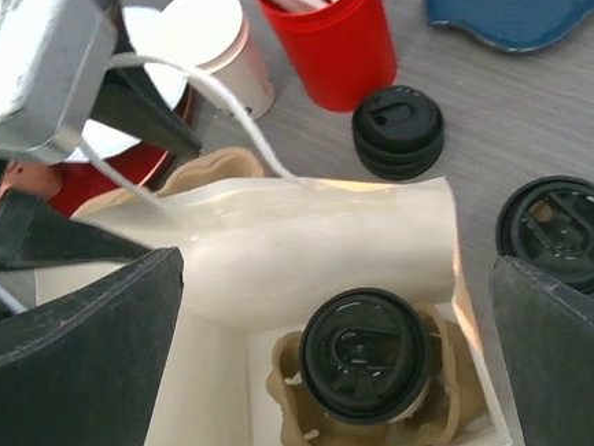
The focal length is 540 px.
From the viewpoint of this photo, the spot at pixel (579, 162) is 47.1 cm away.
From where the picture was taken, the spot at pixel (556, 353) is about 10.2 cm away.
Looking through the camera, the spot at pixel (286, 249) is about 33.9 cm away.
The spot at pixel (579, 162) lies at a distance from the spot at pixel (180, 188) of about 37.6 cm.
The distance from the camera to the spot at pixel (13, 174) is 57.4 cm.
Relative to the camera, the spot at pixel (438, 286) sits at a depth of 37.8 cm.
From the lens, the spot at pixel (450, 25) is about 53.4 cm away.
